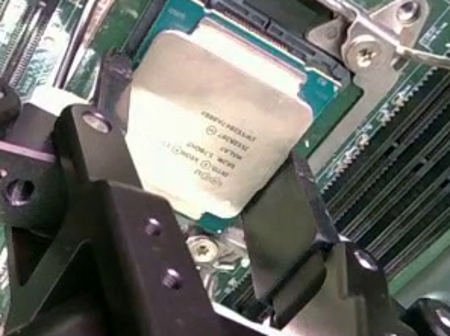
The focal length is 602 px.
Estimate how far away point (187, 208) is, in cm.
16.1
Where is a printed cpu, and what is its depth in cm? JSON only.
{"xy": [218, 138], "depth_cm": 14.8}
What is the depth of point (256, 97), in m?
0.14
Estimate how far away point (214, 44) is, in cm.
13.6
